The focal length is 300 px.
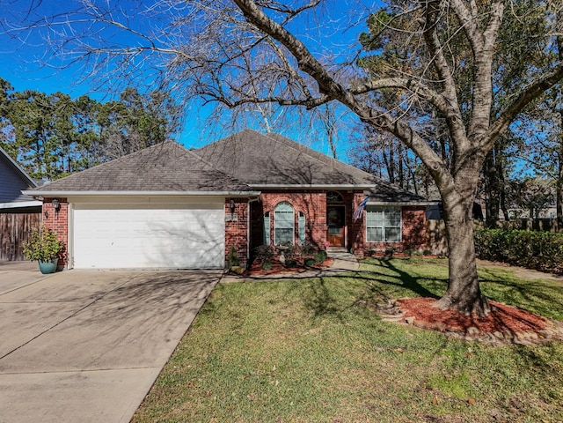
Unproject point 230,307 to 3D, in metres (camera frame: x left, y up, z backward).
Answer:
(1.05, -1.97, -6.08)

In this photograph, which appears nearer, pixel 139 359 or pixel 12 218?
pixel 139 359

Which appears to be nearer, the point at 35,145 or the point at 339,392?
the point at 339,392

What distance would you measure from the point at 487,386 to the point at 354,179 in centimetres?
1020

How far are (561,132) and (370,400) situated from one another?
14.8 meters

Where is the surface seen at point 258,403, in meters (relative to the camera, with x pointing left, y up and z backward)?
(0.24, -1.97, -3.06)

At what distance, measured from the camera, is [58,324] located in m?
5.25

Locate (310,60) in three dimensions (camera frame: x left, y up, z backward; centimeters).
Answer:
(-42, 221, -436)

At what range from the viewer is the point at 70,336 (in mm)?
4770

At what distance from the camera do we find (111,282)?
8.16 m

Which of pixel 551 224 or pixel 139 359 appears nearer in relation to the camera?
pixel 139 359

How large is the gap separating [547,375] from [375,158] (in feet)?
79.7

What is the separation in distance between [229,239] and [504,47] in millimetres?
10843

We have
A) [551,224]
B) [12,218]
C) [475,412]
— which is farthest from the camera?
[551,224]

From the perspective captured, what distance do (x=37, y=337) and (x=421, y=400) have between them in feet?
18.3

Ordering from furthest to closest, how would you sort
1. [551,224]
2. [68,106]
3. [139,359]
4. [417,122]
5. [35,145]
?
[35,145] → [551,224] → [417,122] → [68,106] → [139,359]

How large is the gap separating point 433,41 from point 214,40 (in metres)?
4.06

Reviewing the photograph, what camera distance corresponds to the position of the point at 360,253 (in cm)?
1299

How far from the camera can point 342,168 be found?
46.3 feet

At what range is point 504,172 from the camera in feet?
56.5

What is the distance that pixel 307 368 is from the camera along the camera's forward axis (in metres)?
3.72

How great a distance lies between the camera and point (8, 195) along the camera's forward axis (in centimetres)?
1634

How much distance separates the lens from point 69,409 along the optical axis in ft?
9.76
